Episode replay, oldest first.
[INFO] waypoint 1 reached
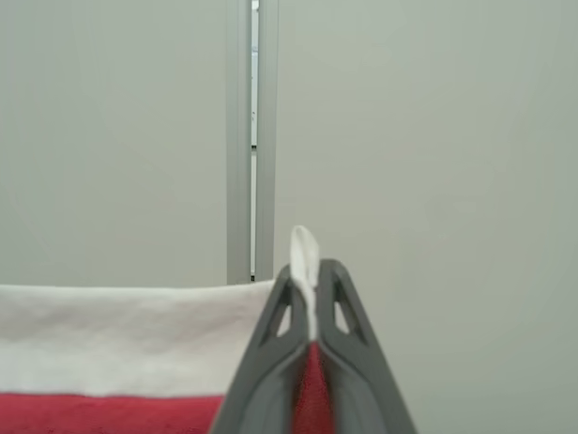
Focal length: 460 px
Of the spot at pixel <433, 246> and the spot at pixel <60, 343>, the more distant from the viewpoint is the spot at pixel <433, 246>.
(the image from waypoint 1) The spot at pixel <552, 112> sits 63.4 cm from the camera.
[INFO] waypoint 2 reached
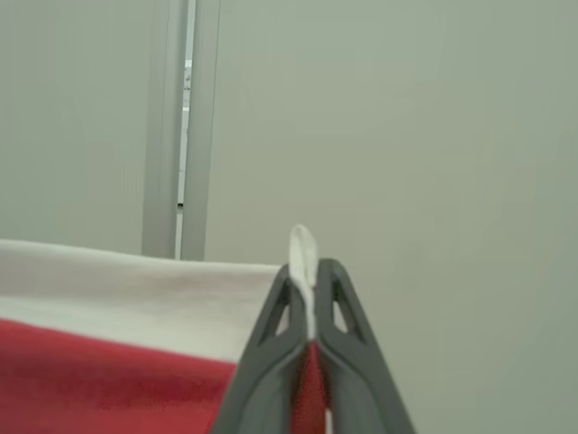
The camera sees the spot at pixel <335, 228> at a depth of 55.0 cm.
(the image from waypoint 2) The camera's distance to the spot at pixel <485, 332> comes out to 51.3 cm.
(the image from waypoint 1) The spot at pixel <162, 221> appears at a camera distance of 77.4 cm.
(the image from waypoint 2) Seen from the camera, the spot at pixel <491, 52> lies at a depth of 54.7 cm.
